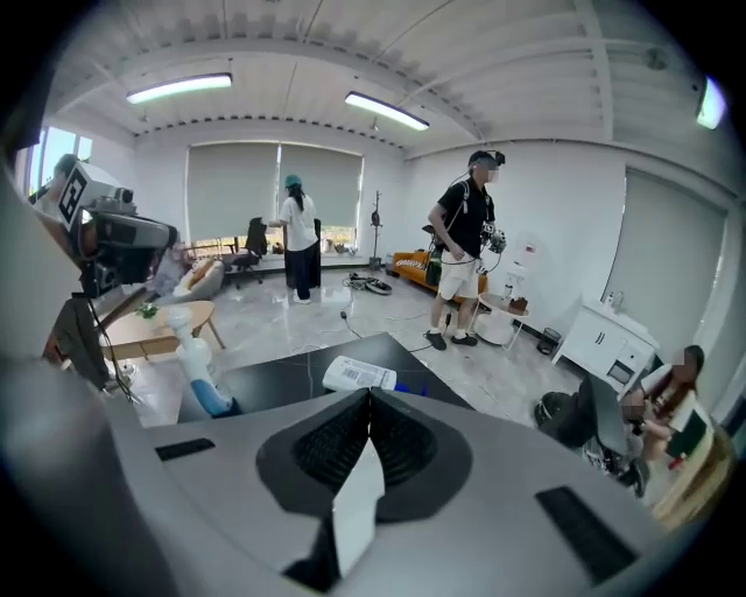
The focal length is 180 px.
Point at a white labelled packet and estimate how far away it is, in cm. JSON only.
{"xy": [359, 374], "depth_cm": 28.7}
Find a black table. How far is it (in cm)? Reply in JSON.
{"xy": [281, 371], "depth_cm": 31.5}
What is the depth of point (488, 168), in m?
0.96
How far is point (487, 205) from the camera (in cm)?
120.6
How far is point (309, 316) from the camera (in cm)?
198.0
